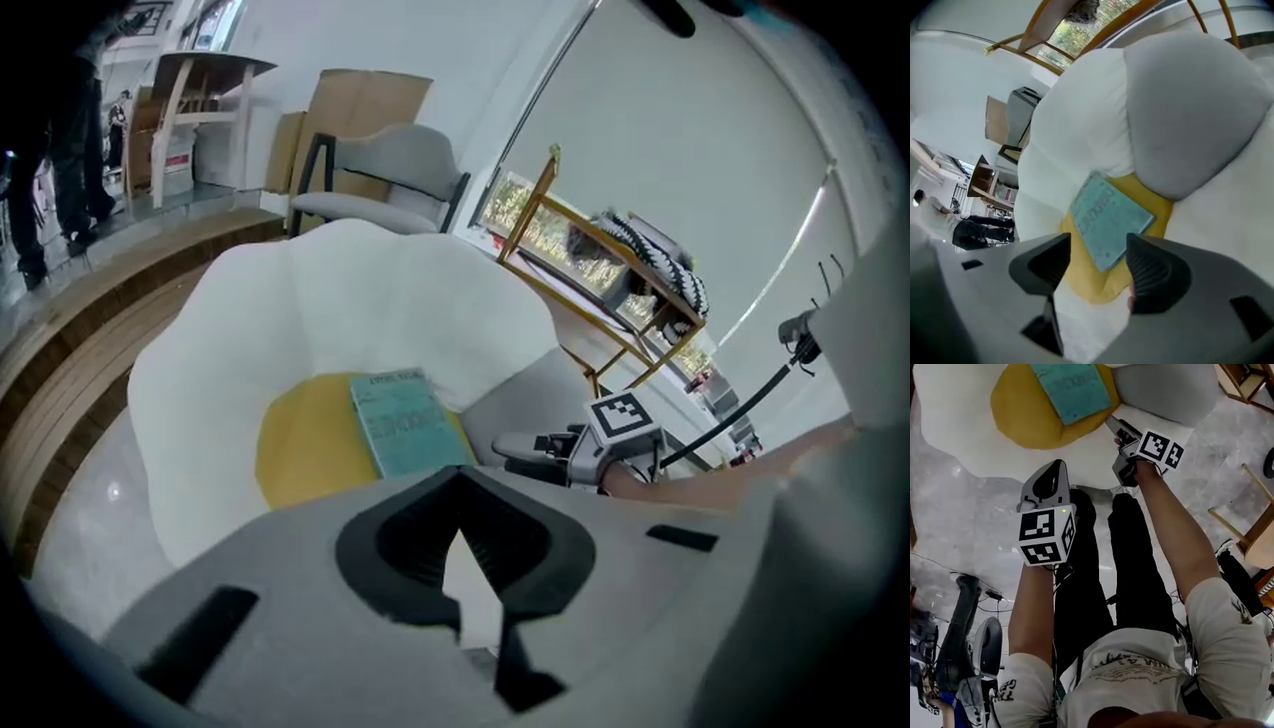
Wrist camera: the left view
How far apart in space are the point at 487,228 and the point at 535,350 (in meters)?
0.90

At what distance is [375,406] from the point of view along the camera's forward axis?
37.5cm

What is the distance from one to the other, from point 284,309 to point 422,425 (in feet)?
1.12

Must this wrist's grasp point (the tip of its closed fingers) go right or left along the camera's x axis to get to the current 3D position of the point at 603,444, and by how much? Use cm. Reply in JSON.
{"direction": "right", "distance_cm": 13.1}

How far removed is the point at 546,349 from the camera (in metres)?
0.50

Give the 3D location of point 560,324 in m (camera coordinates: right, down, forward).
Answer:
(0.506, -0.185, 0.963)

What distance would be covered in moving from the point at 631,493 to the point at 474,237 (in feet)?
3.39

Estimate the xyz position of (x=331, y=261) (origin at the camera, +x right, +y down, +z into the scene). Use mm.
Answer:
(-252, -209, 377)

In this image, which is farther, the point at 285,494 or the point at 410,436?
the point at 410,436

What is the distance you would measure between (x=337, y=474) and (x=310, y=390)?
0.544 ft

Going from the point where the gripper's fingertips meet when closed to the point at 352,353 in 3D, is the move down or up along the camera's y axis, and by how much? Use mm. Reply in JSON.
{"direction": "up", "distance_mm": 75}

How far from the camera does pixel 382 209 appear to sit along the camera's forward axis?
56.5 cm

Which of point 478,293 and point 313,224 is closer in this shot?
point 478,293

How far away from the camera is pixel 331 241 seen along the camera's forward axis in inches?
14.61

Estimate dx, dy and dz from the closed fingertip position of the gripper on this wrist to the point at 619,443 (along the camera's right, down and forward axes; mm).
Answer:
(146, 22, 57)

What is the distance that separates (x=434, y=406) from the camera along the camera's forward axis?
0.44 m

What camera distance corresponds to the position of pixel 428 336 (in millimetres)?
485

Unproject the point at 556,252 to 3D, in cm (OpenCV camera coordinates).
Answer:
(56.4, -62.2, 105.7)

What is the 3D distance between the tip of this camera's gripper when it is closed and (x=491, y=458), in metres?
0.35

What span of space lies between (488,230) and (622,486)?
1.23 m

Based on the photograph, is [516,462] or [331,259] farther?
[331,259]

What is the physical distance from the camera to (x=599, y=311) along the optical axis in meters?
0.74

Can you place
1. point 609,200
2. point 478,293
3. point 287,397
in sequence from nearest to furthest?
point 287,397 → point 478,293 → point 609,200

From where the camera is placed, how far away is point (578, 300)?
2.203ft

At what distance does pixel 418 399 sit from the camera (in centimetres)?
43.0

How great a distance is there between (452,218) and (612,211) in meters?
0.51

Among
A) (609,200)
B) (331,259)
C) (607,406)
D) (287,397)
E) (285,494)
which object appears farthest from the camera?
(609,200)
